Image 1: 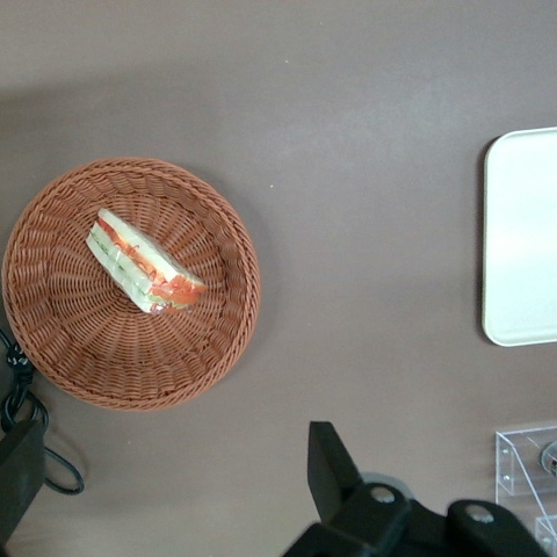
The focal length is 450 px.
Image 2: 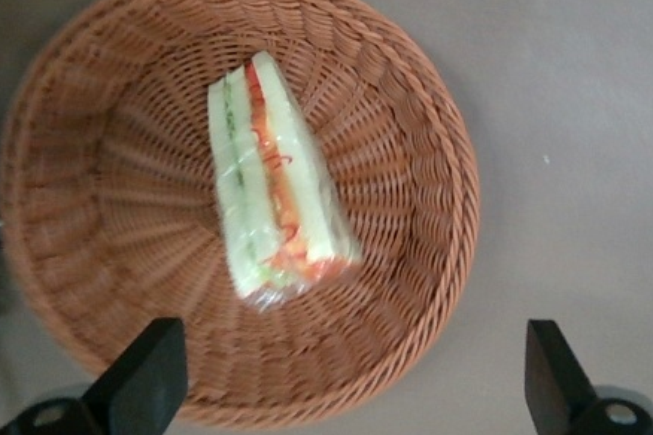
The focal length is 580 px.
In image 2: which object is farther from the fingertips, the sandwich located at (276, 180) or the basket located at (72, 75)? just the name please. basket
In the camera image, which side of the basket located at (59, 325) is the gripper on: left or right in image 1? right
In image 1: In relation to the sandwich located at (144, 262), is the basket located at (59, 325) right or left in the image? left
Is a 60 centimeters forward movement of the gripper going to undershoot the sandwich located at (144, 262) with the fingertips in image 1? No
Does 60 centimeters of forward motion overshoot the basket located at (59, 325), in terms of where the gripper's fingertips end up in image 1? Yes
